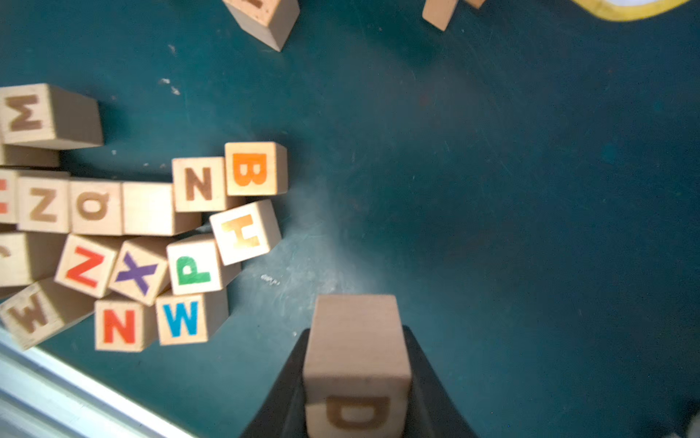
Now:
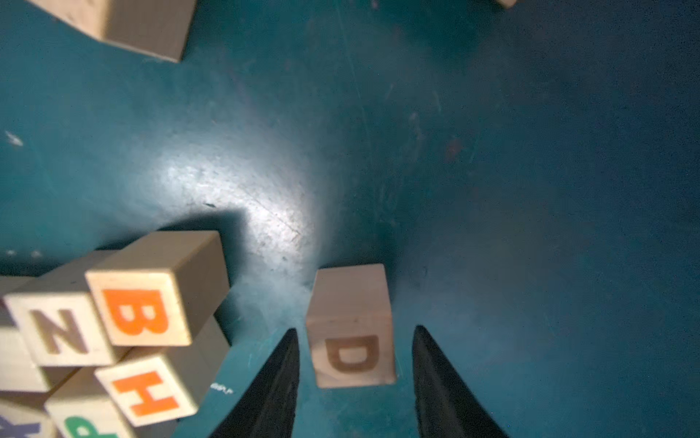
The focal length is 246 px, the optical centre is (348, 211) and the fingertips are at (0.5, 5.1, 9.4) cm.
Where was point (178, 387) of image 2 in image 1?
[261, 229]
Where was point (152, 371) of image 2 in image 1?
[248, 214]
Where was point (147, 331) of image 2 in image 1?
[252, 183]
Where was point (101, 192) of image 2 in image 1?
[220, 123]
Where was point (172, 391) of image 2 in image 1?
[257, 232]
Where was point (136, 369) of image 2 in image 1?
[238, 213]
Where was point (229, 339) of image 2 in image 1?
[281, 232]
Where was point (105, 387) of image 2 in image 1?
[214, 229]
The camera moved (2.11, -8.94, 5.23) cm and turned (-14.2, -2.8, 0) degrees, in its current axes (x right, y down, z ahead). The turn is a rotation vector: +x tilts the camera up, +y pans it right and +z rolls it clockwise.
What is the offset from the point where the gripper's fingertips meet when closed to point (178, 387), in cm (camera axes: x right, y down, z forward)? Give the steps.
Same point in image 1: (261, 229)
Lens distortion: small
With the camera's turn undone = (261, 229) rotated by (14.2, 2.8, 0) degrees = (273, 168)
Disparity in y = 168 - 387 = -219 px
Pixels from centre = 168 - 211 = -43 px
Depth = (focal length · move down - pixels from centre · move ahead) / disparity = (246 · (-8.94) - (-43) · 5.23) / (-219) = (-2199.24 - (-224.89)) / (-219) = -1974.35 / (-219) = 9.0 cm
Right of the camera ≈ -6.3 cm
Down from the camera ≈ 6.1 cm
Offset = (right, down, depth) - fingertips = (-6.3, 6.1, 9.0) - (0.5, 5.1, 9.4) = (-6.8, 1.0, -0.4) cm
If I closed now, would that point be between the fingertips? no
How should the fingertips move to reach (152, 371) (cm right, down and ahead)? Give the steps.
Same point in image 1: (248, 214)
Lens distortion: small
With the camera's turn undone = (248, 214) rotated by (14.2, 2.8, 0) degrees = (259, 152)
Disparity in y = 152 - 371 = -219 px
Pixels from centre = 152 - 211 = -59 px
Depth = (focal length · move down - pixels from centre · move ahead) / disparity = (246 · (-8.94) - (-59) · 5.23) / (-219) = (-2199.24 - (-308.57)) / (-219) = -1890.67 / (-219) = 8.6 cm
Right of the camera ≈ -6.9 cm
Down from the camera ≈ 5.3 cm
Offset = (right, down, depth) - fingertips = (-6.9, 5.3, 8.6) - (0.5, 5.1, 9.4) = (-7.4, 0.2, -0.8) cm
If I closed now, would that point be between the fingertips? no
